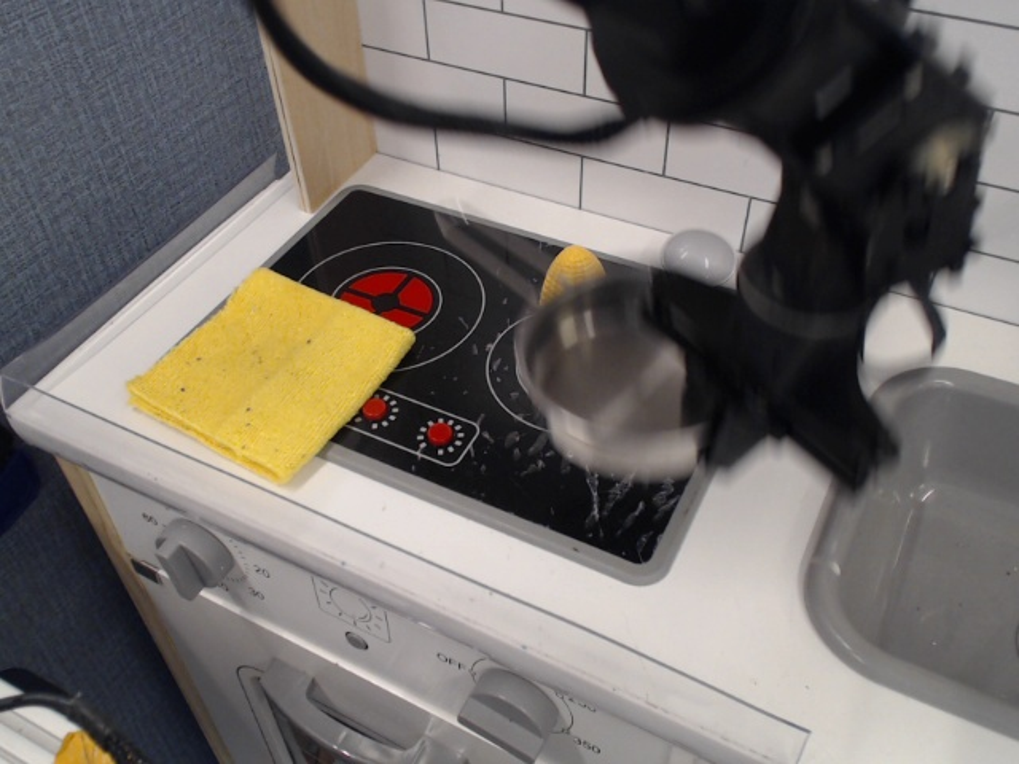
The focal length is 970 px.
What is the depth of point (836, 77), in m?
0.191
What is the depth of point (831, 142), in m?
0.199
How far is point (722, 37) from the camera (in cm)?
15.8
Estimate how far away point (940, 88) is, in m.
0.196
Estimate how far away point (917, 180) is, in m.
0.218
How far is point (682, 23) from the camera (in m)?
0.155
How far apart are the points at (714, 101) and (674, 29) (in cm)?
1.6
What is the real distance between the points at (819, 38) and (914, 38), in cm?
1.9
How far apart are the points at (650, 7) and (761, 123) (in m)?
0.057
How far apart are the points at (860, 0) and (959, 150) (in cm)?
5.7
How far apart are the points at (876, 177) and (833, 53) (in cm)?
4.0
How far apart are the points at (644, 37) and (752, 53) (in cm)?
2.0
